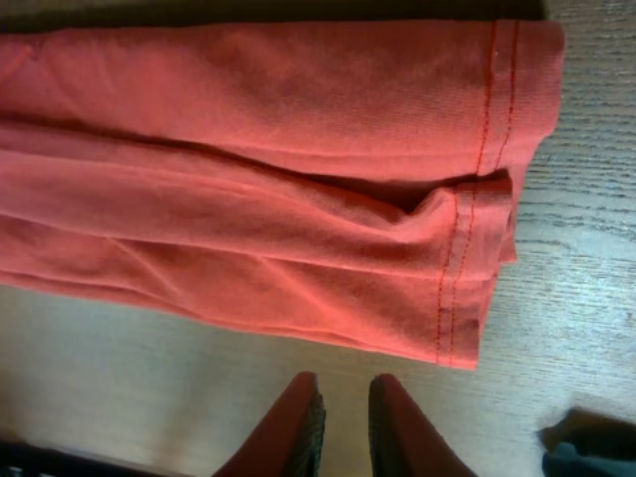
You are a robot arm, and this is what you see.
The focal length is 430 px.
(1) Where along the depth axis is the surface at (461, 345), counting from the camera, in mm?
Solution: 180 mm.
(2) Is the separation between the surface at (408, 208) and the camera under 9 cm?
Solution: No.
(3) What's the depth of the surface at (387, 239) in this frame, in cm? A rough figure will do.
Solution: 17 cm.
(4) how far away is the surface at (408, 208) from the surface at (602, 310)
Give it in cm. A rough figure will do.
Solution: 11 cm.
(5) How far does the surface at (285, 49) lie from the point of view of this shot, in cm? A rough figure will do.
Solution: 14 cm.
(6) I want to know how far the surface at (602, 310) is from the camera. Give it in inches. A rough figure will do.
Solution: 7 in.
